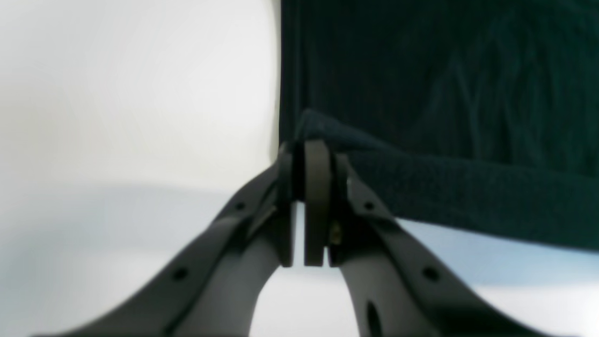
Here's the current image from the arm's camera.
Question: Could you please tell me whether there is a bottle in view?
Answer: No, there is no bottle in view.

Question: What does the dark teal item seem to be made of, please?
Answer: It seems to be made of soft fabric.

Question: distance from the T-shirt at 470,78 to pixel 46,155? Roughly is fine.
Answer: It's about 0.37 meters.

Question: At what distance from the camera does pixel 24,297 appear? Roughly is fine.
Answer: About 0.21 meters.

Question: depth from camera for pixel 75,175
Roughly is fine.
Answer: That's 0.23 meters.

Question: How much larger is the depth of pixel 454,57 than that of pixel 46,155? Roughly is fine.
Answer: Roughly 0.05 meters farther from the camera.

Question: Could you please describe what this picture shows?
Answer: A dark gripper is pinching the edge of a dark teal piece of fabric that lies on a plain white surface.

